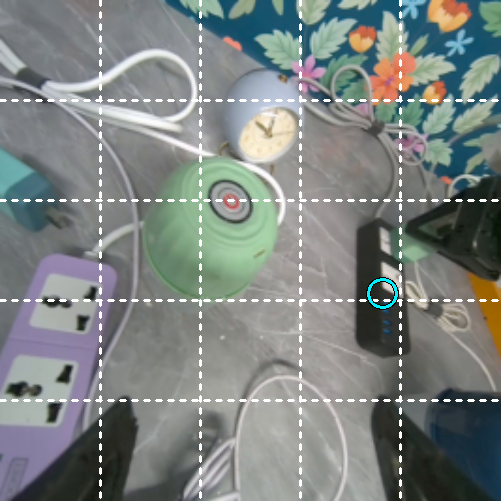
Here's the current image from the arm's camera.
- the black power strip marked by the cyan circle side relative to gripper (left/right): Right.
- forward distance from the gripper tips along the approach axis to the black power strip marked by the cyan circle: 20.0 centimeters.
